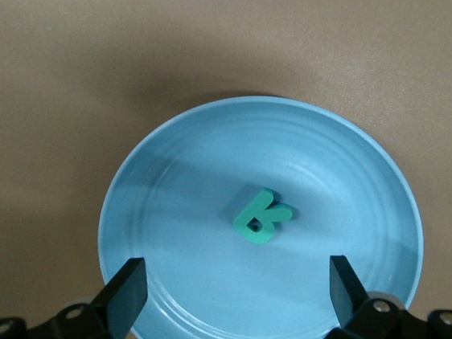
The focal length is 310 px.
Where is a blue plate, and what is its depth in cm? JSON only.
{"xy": [370, 195], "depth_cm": 19.6}
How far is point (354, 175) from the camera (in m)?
0.194
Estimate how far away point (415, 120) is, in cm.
19.4
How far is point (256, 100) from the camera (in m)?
0.168
